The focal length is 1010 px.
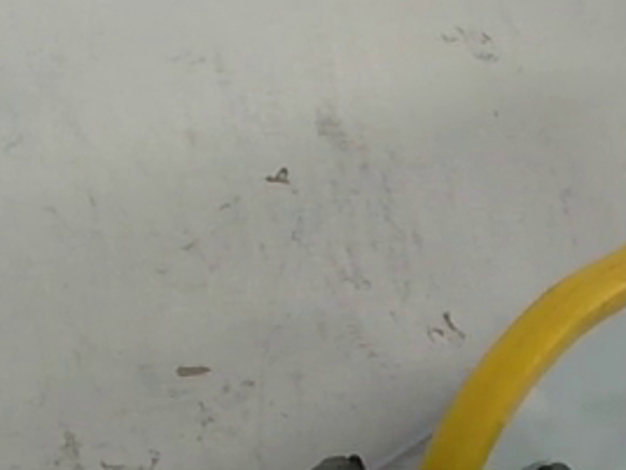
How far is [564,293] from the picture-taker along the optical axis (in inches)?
5.11

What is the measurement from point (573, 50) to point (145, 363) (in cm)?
33.0

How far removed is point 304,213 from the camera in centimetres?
41.1

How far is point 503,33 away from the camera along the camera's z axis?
1.741ft

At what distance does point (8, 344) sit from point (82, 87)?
0.324 feet

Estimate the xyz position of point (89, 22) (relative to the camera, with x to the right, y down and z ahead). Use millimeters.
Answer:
(-76, -74, 388)

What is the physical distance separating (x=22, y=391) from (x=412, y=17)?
265 mm

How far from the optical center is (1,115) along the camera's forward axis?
354mm

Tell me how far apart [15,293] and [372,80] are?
0.195m

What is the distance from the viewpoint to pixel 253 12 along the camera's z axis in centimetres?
43.5

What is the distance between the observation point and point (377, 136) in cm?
45.0

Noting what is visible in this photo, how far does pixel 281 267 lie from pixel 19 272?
99 millimetres

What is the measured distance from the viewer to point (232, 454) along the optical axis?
13.87 inches

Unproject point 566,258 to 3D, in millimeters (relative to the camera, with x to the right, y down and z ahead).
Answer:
(127, 11, 497)

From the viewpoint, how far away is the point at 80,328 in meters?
0.340

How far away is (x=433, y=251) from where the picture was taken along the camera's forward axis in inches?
17.50

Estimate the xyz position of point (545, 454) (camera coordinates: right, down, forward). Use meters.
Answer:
(0.033, 0.031, 0.138)

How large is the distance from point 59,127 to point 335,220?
0.368 feet
